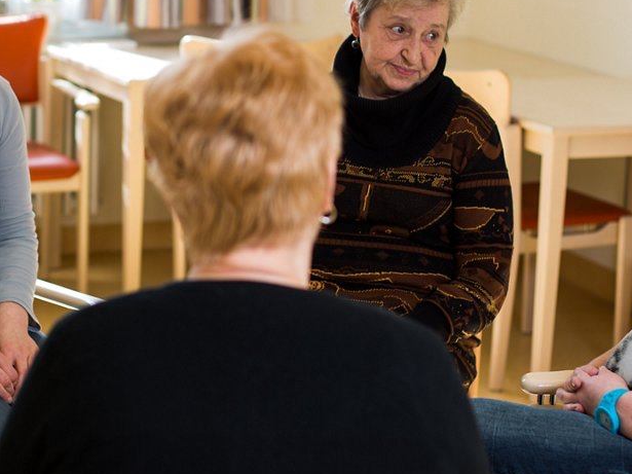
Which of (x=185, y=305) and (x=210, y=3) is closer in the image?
(x=185, y=305)

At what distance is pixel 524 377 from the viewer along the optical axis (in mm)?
2167

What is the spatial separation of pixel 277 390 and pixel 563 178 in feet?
8.54

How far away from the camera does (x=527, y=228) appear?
156 inches

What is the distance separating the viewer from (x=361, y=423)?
48.7 inches

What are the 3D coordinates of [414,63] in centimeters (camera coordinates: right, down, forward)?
(17, -30, 240)

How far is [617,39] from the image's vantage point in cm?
464

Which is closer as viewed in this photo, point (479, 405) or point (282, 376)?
point (282, 376)

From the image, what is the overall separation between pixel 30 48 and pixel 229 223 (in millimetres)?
3395

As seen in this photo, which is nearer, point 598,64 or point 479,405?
point 479,405

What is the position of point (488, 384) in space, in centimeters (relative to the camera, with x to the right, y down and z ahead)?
(47, 40, 392)

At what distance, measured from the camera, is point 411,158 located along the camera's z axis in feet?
7.83

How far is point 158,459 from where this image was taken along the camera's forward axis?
1223mm

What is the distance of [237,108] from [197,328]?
0.20 metres

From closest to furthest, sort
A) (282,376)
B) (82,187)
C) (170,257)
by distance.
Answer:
(282,376)
(82,187)
(170,257)

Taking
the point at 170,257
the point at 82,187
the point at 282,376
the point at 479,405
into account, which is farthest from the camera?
the point at 170,257

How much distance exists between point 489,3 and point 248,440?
431 centimetres

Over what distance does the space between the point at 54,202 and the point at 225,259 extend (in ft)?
11.9

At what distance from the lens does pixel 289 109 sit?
127 cm

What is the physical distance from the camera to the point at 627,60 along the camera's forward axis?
4.60 metres

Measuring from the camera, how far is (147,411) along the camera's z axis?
4.01ft

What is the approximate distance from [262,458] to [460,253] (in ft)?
4.06

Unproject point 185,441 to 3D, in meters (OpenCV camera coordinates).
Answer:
(-0.11, 0.18, 1.22)
